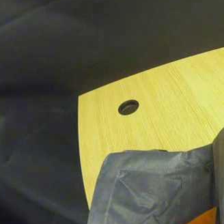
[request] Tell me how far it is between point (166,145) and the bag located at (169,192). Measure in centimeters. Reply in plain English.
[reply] Best guess: 15.8 centimetres.
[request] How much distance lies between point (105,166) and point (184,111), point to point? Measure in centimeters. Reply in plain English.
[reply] About 25.2 centimetres, straight-line.
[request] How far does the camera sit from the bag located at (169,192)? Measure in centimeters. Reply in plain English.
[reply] Depth: 31.6 centimetres.
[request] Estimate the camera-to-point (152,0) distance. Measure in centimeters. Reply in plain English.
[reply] Point (152,0) sits about 50.4 centimetres away.
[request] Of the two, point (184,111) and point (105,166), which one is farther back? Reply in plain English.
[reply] Point (184,111) is the more distant one.
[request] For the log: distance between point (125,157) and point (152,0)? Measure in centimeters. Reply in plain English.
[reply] Straight line: 43.6 centimetres.
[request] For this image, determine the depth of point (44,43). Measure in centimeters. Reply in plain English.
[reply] The camera is 56.8 centimetres from point (44,43).
